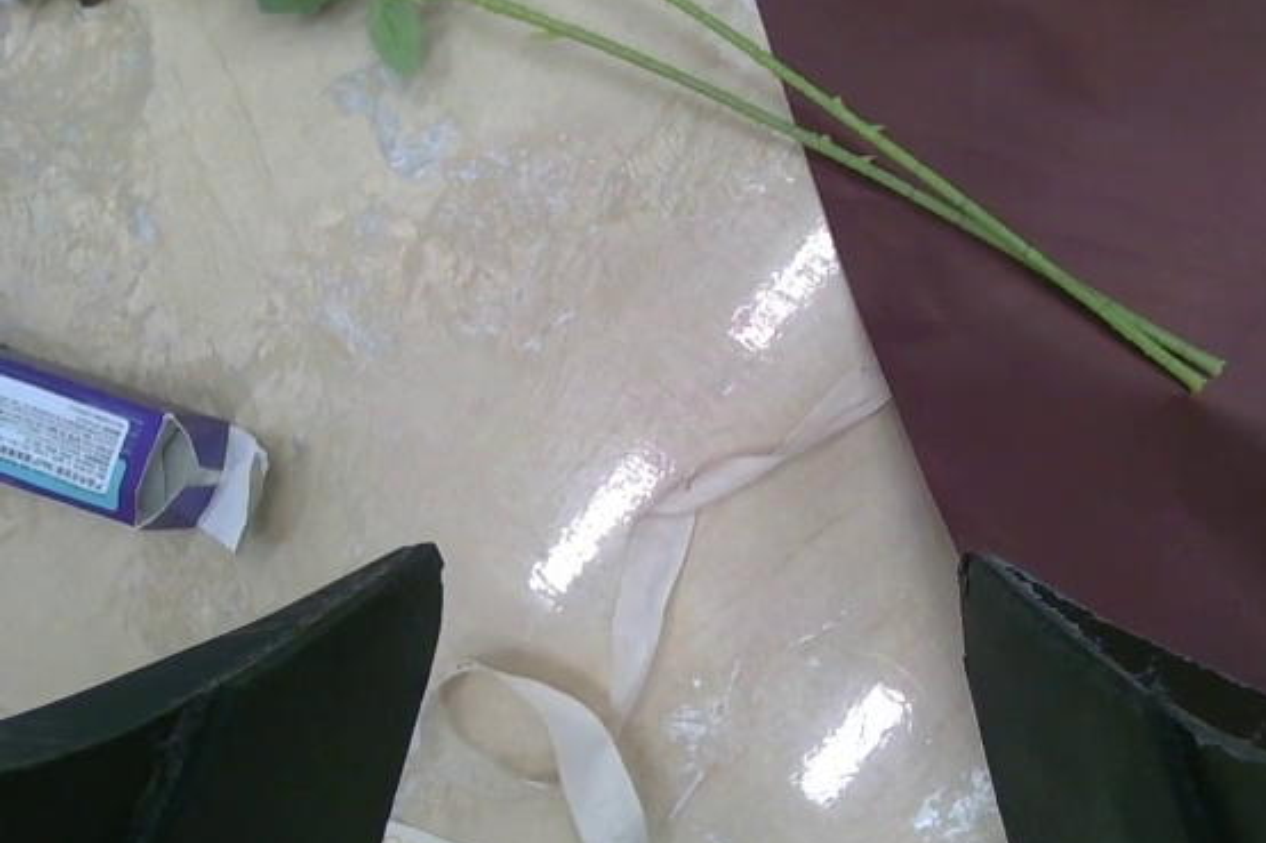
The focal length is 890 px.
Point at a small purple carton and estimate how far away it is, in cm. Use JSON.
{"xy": [108, 451], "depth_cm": 33.6}
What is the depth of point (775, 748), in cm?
36.4
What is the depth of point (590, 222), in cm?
37.1
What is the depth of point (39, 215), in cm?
38.3
